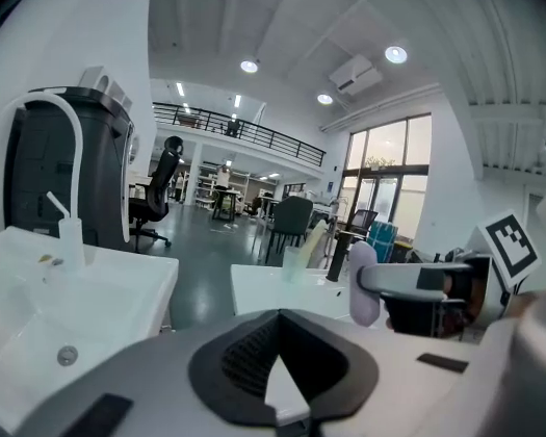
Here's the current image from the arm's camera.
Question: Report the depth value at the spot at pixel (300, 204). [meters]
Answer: 1.53 meters

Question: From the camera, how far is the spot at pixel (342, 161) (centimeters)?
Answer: 543 centimeters

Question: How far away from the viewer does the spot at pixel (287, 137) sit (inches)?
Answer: 213 inches

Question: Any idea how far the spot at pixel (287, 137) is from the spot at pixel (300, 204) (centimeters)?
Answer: 478 centimeters

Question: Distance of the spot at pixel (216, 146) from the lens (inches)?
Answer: 184 inches

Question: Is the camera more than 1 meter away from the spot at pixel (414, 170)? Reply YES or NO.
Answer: YES

